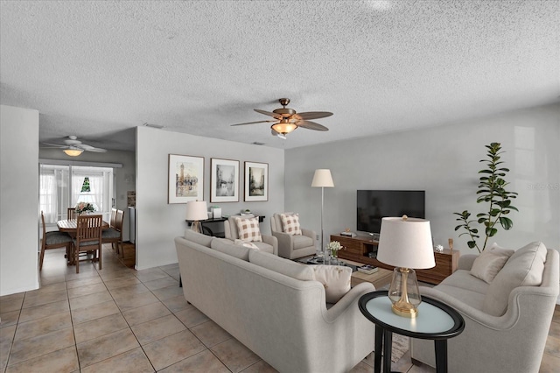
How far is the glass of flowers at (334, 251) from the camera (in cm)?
357.4
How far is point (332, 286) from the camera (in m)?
1.98
